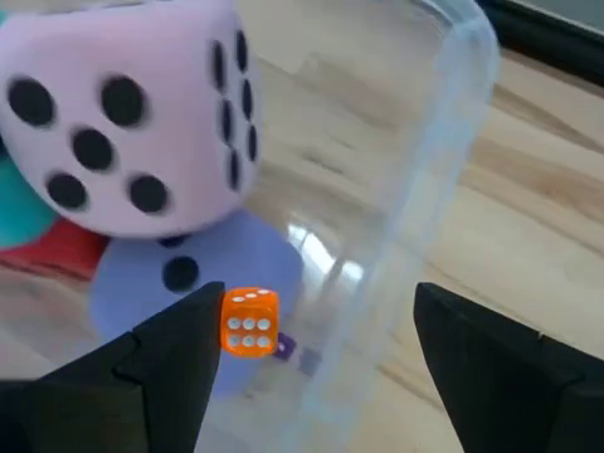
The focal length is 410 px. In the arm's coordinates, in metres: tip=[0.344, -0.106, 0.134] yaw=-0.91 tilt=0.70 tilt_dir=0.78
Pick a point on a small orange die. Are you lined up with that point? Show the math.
Small orange die: at (249, 313)
Spot straight below the gripper: (323, 336)
Error right in the picture: about -0.017 m
Error up in the picture: about -0.006 m, ignoring height (the point only appears above the landing spot because of the viewpoint)
Picture right, in the arm's axes = (cos(yaw), sin(yaw)) = (cos(-0.91), sin(-0.91)) = (0.614, -0.790)
Picture up, in the arm's axes = (-sin(yaw), cos(yaw)) = (0.790, 0.614)
Move = error right * picture right + error up * picture up = -0.017 * (0.614, -0.790) + (-0.006) * (0.790, 0.614) = (-0.015, 0.010) m
Goal = tip + move = (0.344, -0.106) + (-0.015, 0.010) = (0.329, -0.096) m
Length of the move = sqrt((-0.015)^2 + 0.010^2) = 0.018 m
Lined up (within 0.02 m)? 0.018 < 0.02, so yes
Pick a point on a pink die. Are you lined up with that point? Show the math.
Pink die: at (123, 86)
Spot straight below the gripper: (323, 336)
Error right in the picture: about -0.059 m
Error up in the picture: about 0.063 m
Picture right, in the arm's axes = (cos(yaw), sin(yaw)) = (cos(-0.91), sin(-0.91)) = (0.614, -0.790)
Picture up, in the arm's axes = (-sin(yaw), cos(yaw)) = (0.790, 0.614)
Move = error right * picture right + error up * picture up = -0.059 * (0.614, -0.790) + 0.063 * (0.790, 0.614) = (0.014, 0.085) m
Goal = tip + move = (0.344, -0.106) + (0.014, 0.085) = (0.358, -0.021) m
Length of the move = sqrt(0.014^2 + 0.085^2) = 0.086 m
Lined up (within 0.02 m)? 0.086 >= 0.02, so no
